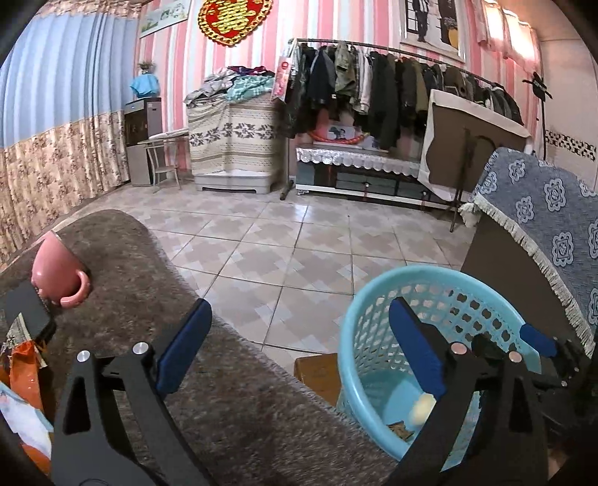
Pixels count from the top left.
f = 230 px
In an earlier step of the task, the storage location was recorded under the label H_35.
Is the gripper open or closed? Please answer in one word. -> Open
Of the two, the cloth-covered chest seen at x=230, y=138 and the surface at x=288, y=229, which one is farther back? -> The cloth-covered chest seen at x=230, y=138
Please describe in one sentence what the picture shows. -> The picture shows a tiled room with pink striped walls, a rack of hanging clothes and patterned curtains, with a light blue plastic basket and a pink mug in the foreground near the gripper.
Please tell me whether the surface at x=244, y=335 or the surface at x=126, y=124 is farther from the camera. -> The surface at x=126, y=124
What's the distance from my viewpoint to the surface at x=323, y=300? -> 2.9ft
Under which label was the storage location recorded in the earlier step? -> The storage location was recorded under the label H_35.
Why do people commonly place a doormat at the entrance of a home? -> People commonly place a doormat at the entrance so that dirt and moisture can be wiped from shoes before entering.
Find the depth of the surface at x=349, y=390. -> 0.4ft
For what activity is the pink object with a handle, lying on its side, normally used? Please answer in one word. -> Drinking
